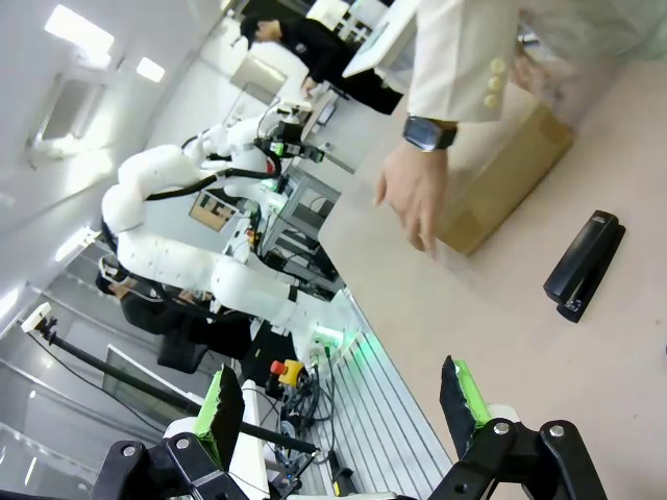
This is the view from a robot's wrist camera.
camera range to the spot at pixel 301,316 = 98.7 cm.
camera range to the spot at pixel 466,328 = 48.9 cm.
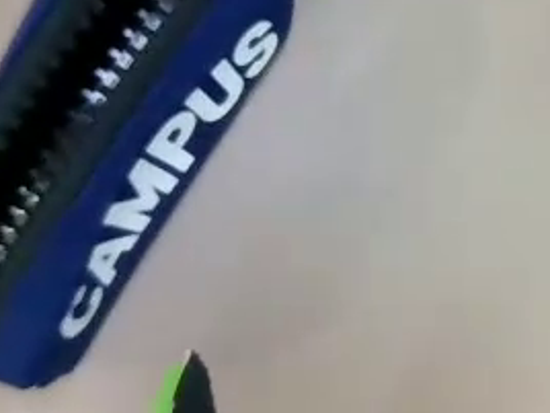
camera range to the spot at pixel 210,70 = 26.7 cm.
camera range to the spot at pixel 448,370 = 34.1 cm.
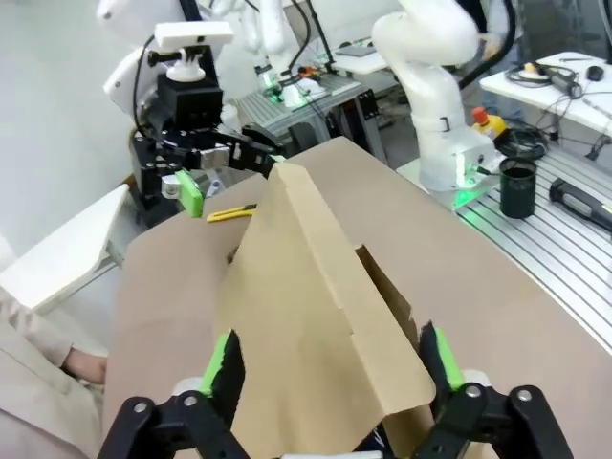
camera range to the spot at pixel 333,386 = 13.6 cm.
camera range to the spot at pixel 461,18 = 47.7 cm.
